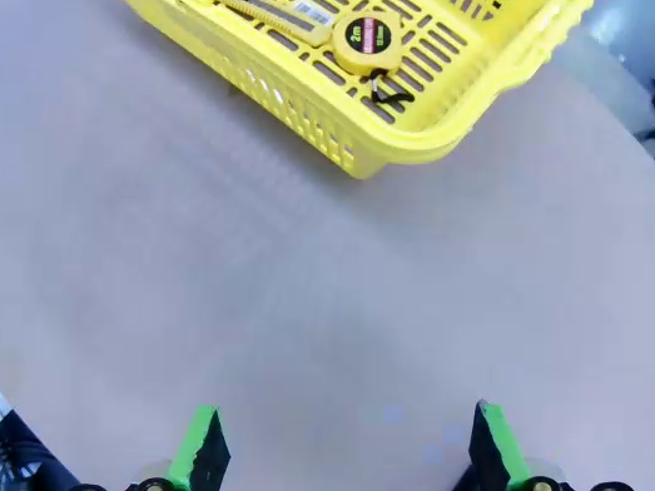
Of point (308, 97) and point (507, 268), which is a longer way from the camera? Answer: point (507, 268)
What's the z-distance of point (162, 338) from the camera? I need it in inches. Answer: 14 inches
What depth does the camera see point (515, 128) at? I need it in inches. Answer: 16 inches
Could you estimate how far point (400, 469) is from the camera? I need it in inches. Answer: 14 inches
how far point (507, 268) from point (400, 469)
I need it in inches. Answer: 8 inches
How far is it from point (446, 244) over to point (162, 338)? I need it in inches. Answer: 10 inches
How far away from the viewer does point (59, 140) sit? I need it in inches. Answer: 15 inches
